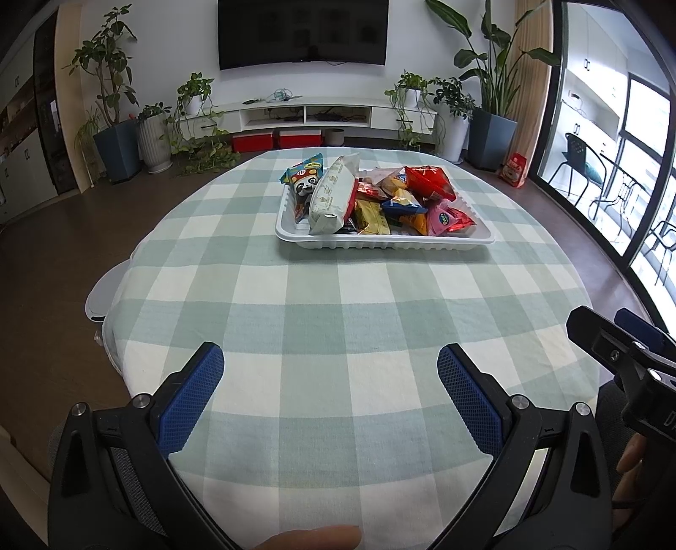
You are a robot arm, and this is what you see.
Is the gap between the camera and the white tray smaller than 48 cm? Reply YES or NO. YES
Where in the image can you see a round table? (295, 322)
Is the point at (428, 127) farther from the camera than the point at (400, 368)? Reply YES or NO. YES
how far away is the point at (312, 89) from the camera in this shot 177.7 cm
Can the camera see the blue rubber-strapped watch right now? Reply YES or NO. NO
